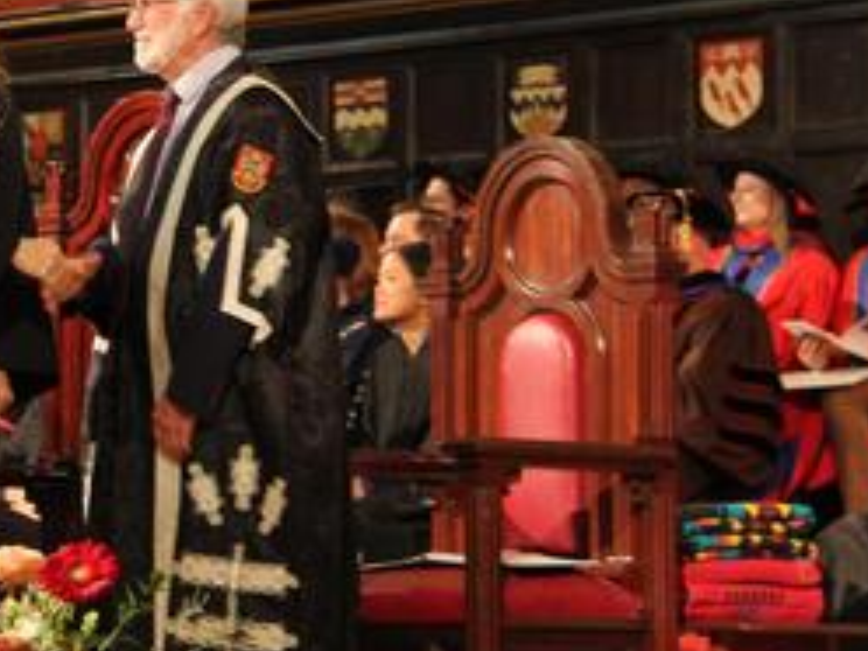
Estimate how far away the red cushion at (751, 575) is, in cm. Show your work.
Opposite edges: (683, 570), (820, 574)
Physical size ≈ 31.7 cm
Size in pixels = √((820 - 683)² + (574 - 570)²) = 137 px
Focal length ≈ 3460 px
Depth = focal length × physical size / size in pixels = 3460 × 31.7 / 137 = 800.6 cm
